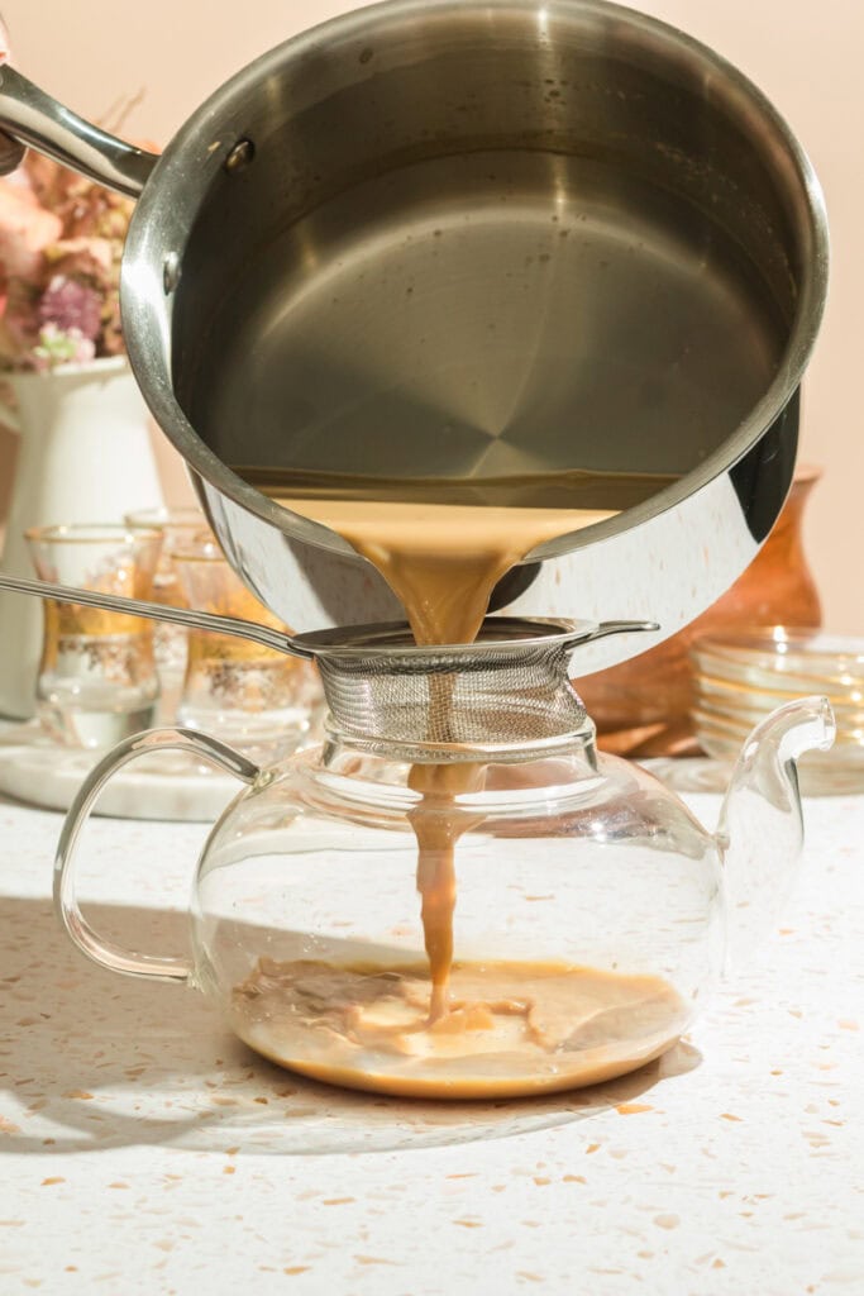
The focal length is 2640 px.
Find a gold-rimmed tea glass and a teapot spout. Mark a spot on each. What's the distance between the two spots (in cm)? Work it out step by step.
Gold-rimmed tea glass: at (238, 667), depth ≈ 103.1 cm
Teapot spout: at (765, 822), depth ≈ 73.3 cm
Gap in the image plane ≈ 17.3 cm
Depth gap = 103.1 - 73.3 = 29.8 cm
Straight-line distance = √(gap in the image plane² + depth gap²) = √(17.3² + 29.8²) = 34.5 cm
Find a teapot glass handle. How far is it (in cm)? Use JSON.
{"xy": [77, 822], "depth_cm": 69.9}
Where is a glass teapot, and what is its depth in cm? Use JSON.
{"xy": [488, 865], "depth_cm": 68.8}
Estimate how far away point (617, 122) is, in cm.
79.6
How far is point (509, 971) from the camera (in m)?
0.689
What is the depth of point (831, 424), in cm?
138.8
